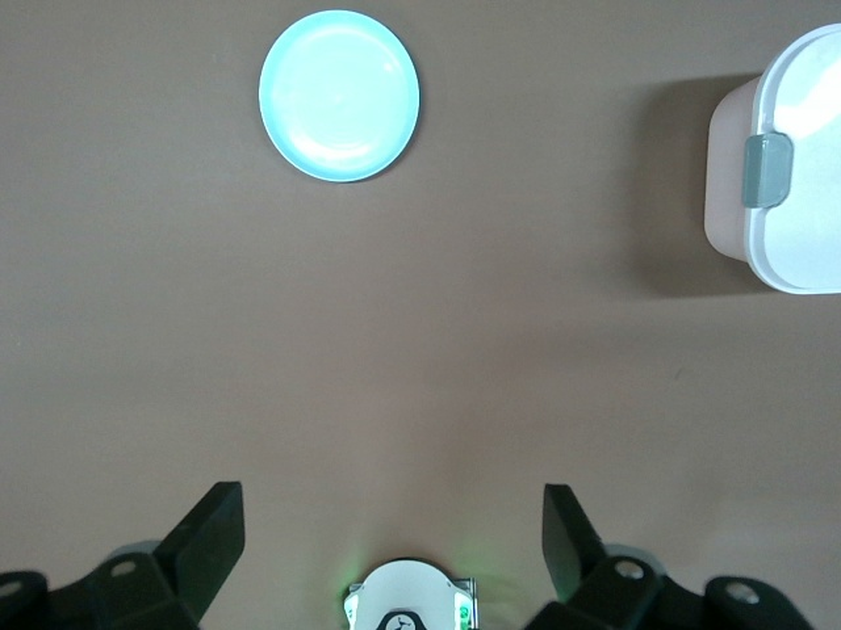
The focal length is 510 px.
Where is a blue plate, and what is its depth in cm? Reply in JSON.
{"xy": [339, 92], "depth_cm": 59.1}
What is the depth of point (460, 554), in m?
0.74
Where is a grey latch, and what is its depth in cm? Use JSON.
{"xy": [769, 151], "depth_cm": 45.8}
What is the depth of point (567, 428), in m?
0.69
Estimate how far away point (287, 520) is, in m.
0.73
